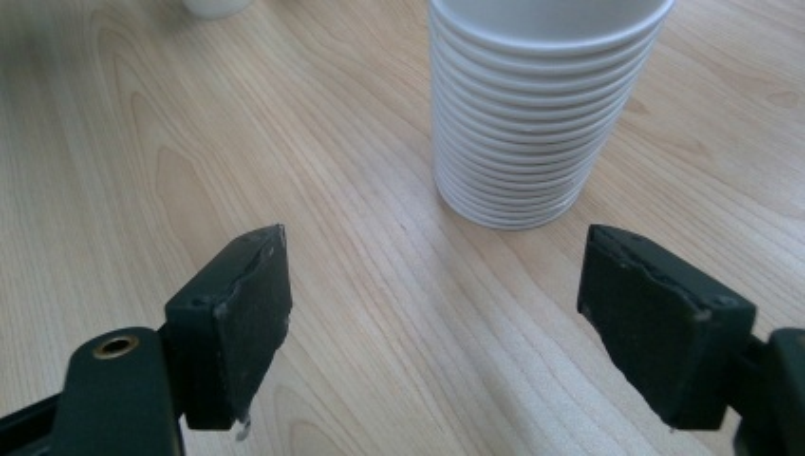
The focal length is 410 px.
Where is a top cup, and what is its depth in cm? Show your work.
Position in the image: (528, 27)
Edges: (452, 28), (652, 28)
Size in pixels = 652 - 452 = 200 px
Real size: about 5.4 cm
Distance = focal length * real size / size in pixels = 410 * 5.4 / 200 = 11.1 cm
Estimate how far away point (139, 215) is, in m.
0.213
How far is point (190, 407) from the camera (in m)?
0.065
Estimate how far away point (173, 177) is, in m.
0.223
